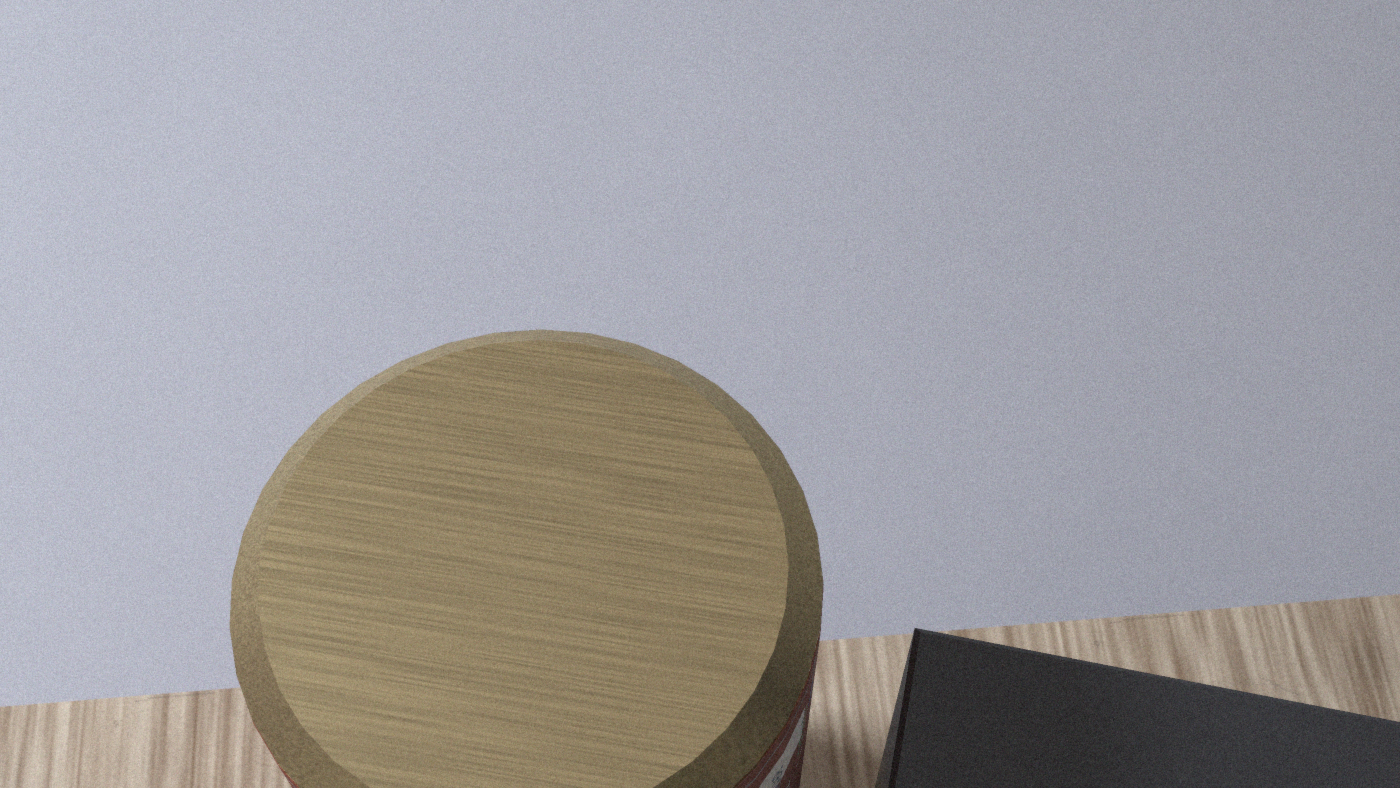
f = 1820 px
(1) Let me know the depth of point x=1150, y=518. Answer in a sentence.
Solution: The picture puts point x=1150, y=518 at a depth of 0.337 m.
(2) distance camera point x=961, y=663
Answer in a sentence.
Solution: Relative to the camera, point x=961, y=663 sits at a depth of 0.224 m.
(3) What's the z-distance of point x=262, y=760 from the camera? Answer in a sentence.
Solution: Point x=262, y=760 sits 0.314 m from the camera.
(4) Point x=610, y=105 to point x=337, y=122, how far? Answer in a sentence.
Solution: The distance of point x=610, y=105 from point x=337, y=122 is about 0.058 m.
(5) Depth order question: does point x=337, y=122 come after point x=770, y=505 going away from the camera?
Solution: Yes
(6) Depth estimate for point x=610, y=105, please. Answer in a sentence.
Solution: The depth of point x=610, y=105 is 0.387 m.
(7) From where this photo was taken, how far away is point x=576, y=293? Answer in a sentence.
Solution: From the viewpoint of this photo, point x=576, y=293 is 0.363 m away.
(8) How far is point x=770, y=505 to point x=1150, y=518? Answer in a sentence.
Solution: The real-world distance between point x=770, y=505 and point x=1150, y=518 is approximately 0.155 m.
